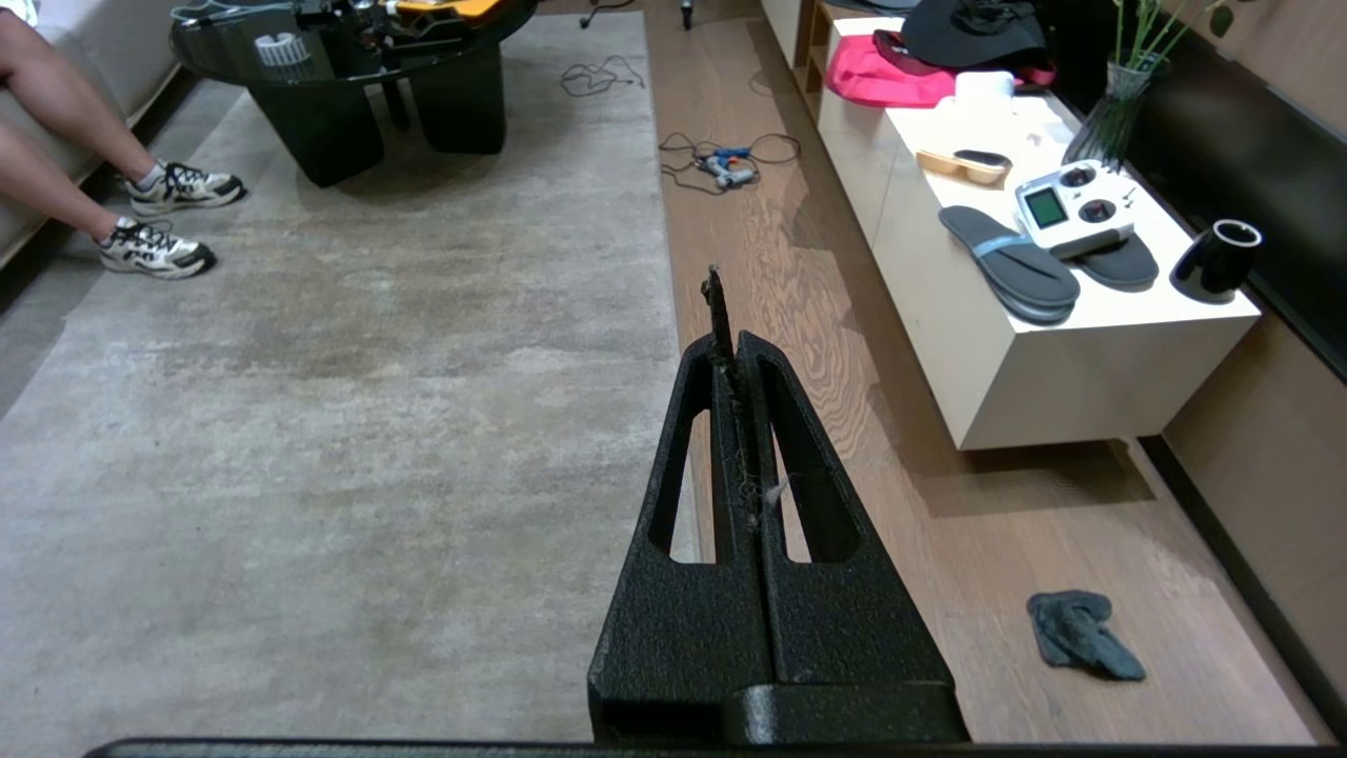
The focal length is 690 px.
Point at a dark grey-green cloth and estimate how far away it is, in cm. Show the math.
Pixel: (1084, 632)
Edge pixels: (1080, 668), (1096, 593)
Span in pixels = sqrt((1096 - 1080)**2 + (668 - 593)**2) = 77 px
True span ~ 12.1 cm
Depth = focal length * true span / span in pixels = 690 * 12.1 / 77 = 108.4 cm
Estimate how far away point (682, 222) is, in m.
1.835
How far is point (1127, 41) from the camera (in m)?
1.140
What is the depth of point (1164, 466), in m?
1.281
